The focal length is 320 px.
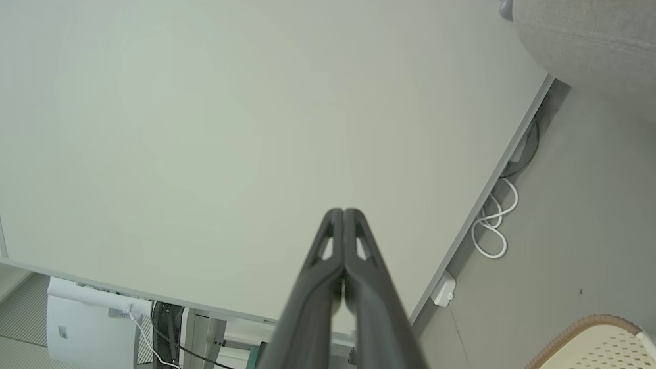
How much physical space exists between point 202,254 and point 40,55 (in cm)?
54.6

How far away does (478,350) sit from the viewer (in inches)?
28.99

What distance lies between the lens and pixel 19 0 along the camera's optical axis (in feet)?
2.000

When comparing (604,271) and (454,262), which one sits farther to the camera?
(454,262)

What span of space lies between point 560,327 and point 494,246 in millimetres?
269

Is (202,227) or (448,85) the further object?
(202,227)

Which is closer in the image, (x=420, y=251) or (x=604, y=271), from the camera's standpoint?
(x=604, y=271)

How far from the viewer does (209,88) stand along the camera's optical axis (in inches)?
26.83

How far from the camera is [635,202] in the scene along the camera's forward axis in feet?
1.559

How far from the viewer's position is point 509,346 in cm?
64.4

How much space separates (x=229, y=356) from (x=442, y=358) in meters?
1.940

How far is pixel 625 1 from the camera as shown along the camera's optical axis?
204mm

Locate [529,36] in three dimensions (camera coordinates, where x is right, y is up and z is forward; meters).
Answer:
(0.224, 0.165, 0.348)

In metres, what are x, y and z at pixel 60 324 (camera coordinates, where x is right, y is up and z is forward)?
(-1.030, -0.539, 1.228)

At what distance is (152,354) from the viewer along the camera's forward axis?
1.201 metres

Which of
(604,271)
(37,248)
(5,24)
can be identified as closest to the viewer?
(604,271)

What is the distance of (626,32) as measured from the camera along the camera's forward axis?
0.206m

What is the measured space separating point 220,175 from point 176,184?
4.31 inches

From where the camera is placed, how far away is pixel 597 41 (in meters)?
0.238

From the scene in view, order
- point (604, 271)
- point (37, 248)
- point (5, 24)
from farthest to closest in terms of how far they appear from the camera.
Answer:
point (37, 248) > point (5, 24) > point (604, 271)

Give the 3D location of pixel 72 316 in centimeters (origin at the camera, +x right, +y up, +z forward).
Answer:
(-96.4, -49.6, 120.8)

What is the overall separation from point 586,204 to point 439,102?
0.345m

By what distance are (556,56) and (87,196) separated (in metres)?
0.958
